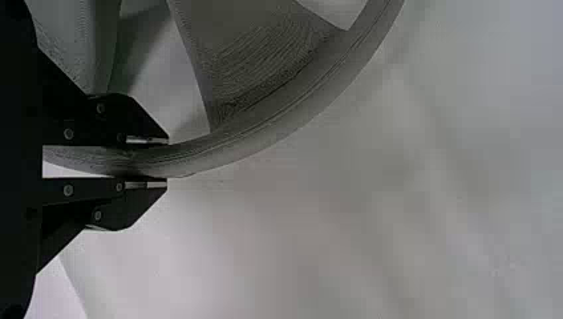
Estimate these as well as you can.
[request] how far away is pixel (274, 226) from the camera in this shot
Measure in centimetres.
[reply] Maybe 18.2 centimetres.
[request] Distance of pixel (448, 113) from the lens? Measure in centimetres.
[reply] About 17.2 centimetres from the camera.
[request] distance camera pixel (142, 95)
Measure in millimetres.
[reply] Around 190 millimetres.
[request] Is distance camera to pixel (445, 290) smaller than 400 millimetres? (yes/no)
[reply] yes
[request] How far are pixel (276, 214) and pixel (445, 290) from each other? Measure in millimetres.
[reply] They're about 114 millimetres apart.
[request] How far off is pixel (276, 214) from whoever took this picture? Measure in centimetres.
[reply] Depth: 18.2 centimetres.
